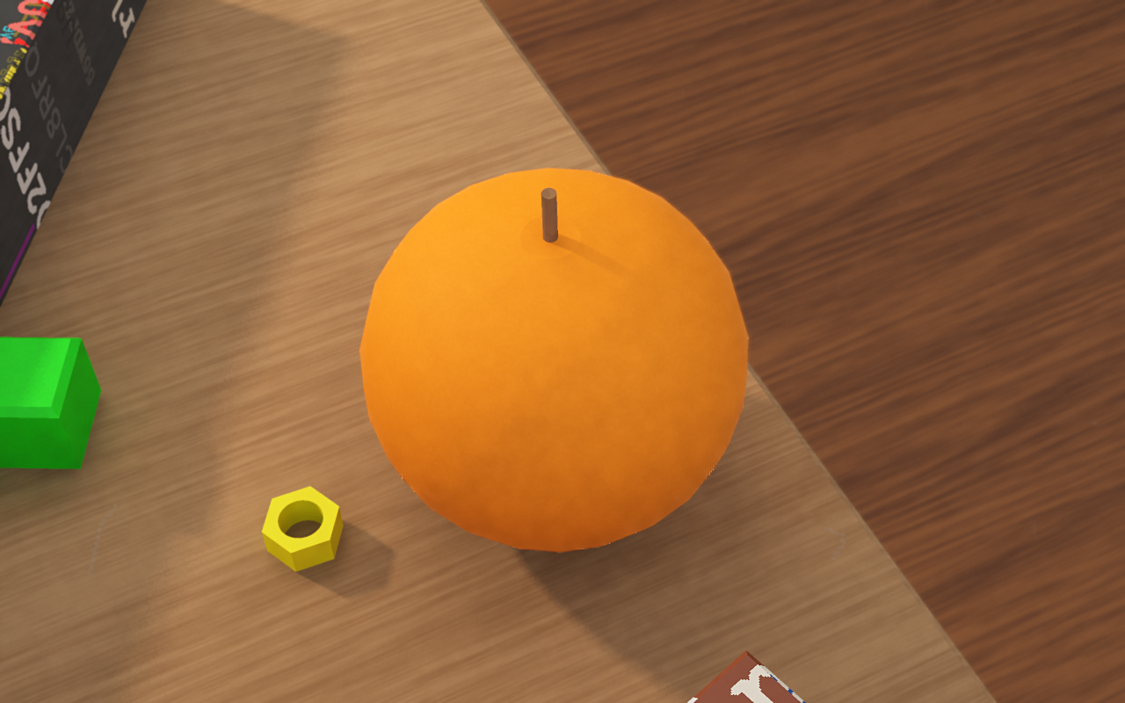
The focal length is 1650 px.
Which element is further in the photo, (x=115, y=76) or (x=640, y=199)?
(x=115, y=76)

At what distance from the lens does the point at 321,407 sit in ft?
1.082

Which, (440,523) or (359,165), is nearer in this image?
(440,523)

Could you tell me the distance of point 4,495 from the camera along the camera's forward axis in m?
0.318

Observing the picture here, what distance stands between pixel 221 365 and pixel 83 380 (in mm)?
29

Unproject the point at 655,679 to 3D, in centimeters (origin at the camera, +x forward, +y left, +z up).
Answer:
(29.0, -1.6, -5.8)

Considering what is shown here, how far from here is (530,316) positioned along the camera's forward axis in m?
0.263

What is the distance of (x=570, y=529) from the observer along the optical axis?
27.6 centimetres

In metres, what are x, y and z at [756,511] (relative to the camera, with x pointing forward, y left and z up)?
(0.312, -0.037, -0.030)

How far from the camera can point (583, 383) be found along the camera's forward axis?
262mm

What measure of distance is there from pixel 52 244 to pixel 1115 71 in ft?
3.948

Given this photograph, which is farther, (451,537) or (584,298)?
(451,537)

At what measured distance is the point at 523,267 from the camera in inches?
10.53

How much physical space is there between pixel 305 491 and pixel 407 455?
0.127 feet

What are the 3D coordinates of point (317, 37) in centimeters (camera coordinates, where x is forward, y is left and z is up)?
(40.1, 5.9, 7.6)

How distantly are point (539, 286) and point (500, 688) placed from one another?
74mm

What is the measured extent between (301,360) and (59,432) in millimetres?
51

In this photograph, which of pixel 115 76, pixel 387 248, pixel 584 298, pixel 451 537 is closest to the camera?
pixel 584 298

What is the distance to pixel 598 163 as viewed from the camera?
37.2cm

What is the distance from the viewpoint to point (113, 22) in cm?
39.1

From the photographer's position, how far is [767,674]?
213 mm

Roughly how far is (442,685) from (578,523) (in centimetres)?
4.1

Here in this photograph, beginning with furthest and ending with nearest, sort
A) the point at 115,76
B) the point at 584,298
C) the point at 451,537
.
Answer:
the point at 115,76, the point at 451,537, the point at 584,298
